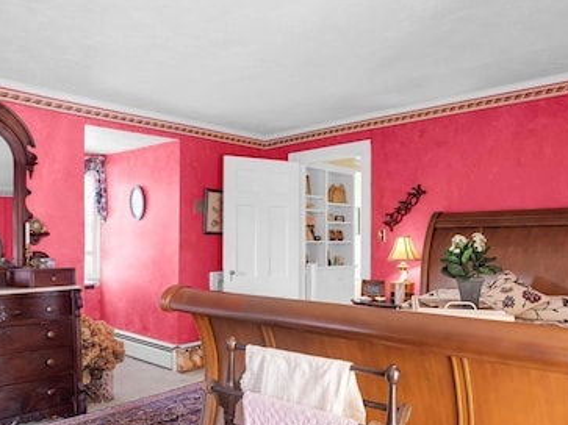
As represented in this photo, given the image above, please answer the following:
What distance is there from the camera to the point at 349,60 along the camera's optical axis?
352 cm

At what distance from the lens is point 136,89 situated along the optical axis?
170 inches

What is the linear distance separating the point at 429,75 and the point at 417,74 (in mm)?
109

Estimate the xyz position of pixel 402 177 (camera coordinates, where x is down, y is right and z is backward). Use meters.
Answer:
(-0.33, 1.16, -4.70)

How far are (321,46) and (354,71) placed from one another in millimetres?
536

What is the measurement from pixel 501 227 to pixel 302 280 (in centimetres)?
239

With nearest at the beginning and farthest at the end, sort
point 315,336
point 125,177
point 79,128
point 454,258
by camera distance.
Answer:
point 315,336
point 454,258
point 79,128
point 125,177

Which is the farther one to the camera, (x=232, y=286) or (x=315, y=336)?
(x=232, y=286)

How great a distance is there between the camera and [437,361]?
1.46 meters

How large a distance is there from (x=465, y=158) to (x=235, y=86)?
207cm

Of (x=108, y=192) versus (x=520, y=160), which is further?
(x=108, y=192)

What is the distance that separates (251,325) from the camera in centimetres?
200

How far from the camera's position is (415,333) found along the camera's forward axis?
1.34m

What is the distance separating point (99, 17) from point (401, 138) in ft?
9.33

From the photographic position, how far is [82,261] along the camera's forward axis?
456 cm

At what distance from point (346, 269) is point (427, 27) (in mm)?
4095

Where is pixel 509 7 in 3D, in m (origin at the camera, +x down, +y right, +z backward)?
(-1.11, 1.23, -2.65)

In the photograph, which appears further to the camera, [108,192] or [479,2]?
[108,192]

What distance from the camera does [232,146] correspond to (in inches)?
228

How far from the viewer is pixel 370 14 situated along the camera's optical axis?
9.19 ft

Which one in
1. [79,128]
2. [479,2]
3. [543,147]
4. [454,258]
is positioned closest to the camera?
[479,2]

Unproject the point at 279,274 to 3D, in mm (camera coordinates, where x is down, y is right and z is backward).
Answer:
(687, -37, -5380)

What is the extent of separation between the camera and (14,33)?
3196 millimetres
